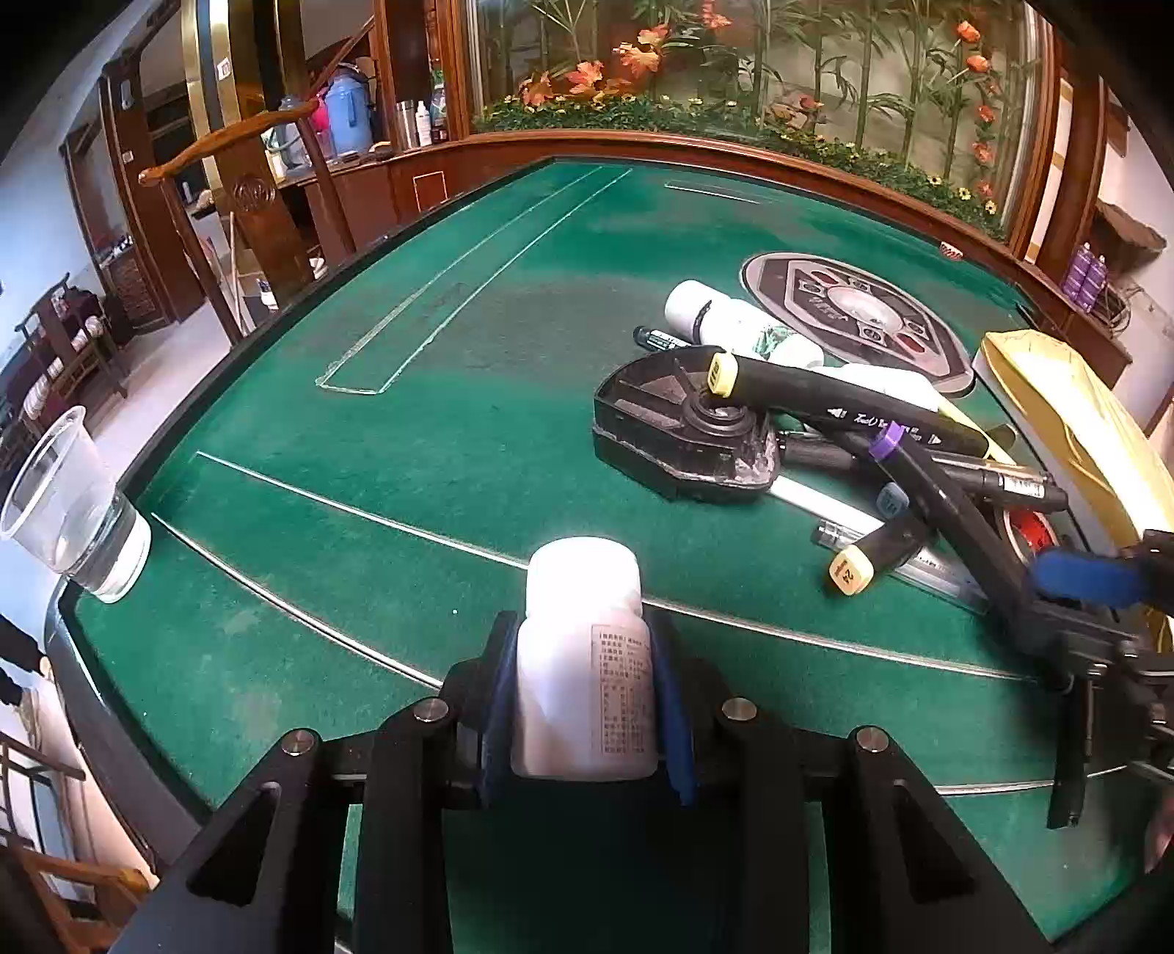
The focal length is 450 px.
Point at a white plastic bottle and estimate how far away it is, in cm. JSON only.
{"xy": [585, 720], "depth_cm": 8.3}
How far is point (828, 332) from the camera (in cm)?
23.0
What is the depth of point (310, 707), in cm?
11.0
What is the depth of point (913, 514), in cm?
11.8
